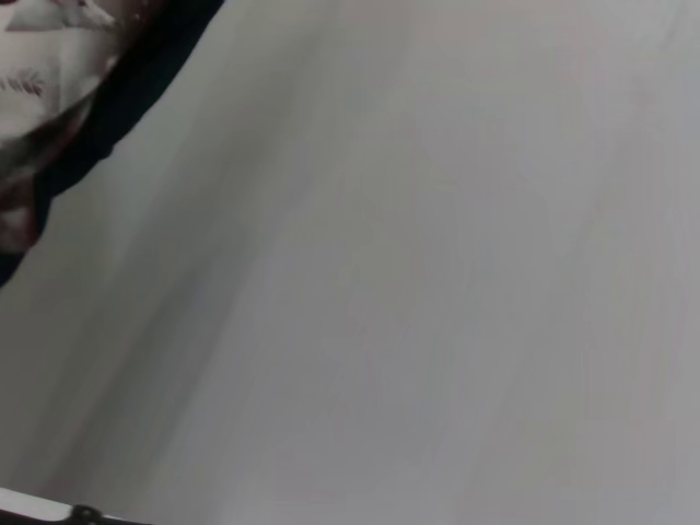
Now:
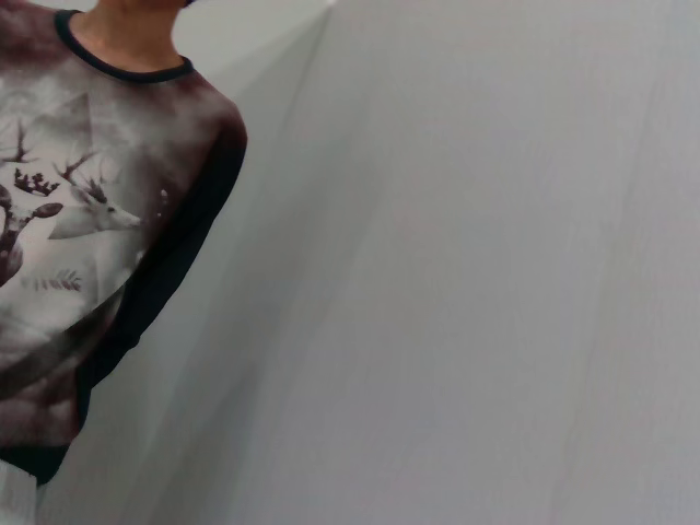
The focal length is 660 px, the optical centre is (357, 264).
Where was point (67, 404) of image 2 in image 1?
[23, 211]
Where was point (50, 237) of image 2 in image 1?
[8, 29]
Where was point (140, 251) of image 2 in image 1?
[112, 56]
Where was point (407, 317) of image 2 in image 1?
[393, 171]
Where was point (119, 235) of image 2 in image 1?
[89, 35]
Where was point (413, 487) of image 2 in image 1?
[377, 339]
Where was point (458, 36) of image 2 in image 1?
out of view
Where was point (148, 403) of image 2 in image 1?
[110, 231]
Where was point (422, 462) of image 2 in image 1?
[390, 316]
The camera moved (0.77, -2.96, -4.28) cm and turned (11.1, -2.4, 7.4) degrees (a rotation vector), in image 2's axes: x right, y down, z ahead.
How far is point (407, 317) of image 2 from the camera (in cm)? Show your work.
Same point in image 1: (393, 171)
Lens distortion: small
Without the rotation = (393, 171) rotated by (-11.1, 2.4, -7.4) degrees = (416, 293)
Disparity in y = 293 - 317 = -24 px
Pixels from centre = 293 - 264 = 29 px
Depth = (focal length * move down - pixels from centre * move ahead) / disparity = (660 * (-2.96) - 29 * (-4.28)) / (-24) = (-1953.6 - (-124.12)) / (-24) = -1829.48 / (-24) = 76.2 cm
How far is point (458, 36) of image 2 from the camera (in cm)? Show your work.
Same point in image 1: out of view, so can't triangulate
Depth by eye ≈ 93.6 cm
